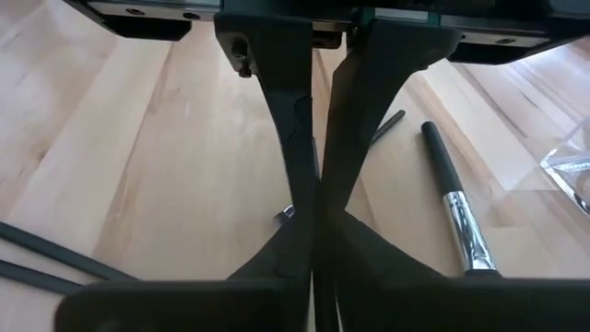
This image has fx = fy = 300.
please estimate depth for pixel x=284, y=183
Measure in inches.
about 6.8 in
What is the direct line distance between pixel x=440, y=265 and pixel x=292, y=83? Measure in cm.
about 11.9 cm
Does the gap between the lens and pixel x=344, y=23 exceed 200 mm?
no
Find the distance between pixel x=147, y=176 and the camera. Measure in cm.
about 16.6 cm
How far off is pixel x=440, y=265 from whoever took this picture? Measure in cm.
about 14.8 cm
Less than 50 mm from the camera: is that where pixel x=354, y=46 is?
no
